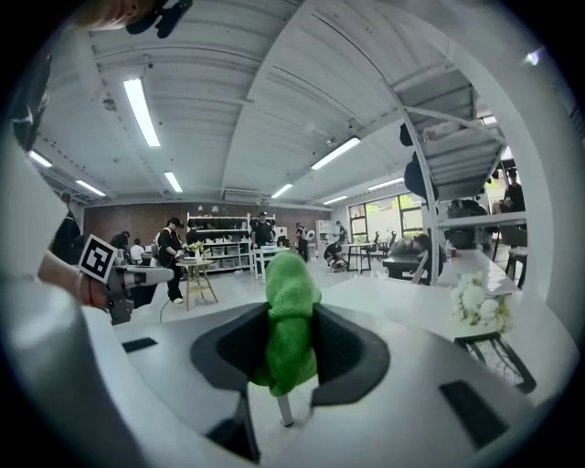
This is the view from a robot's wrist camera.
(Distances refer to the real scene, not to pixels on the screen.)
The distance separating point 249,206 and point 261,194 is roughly 0.6 metres.
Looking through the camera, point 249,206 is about 4.9 metres away.
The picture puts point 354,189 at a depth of 4.6 metres.
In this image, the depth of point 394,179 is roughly 3.6 metres.
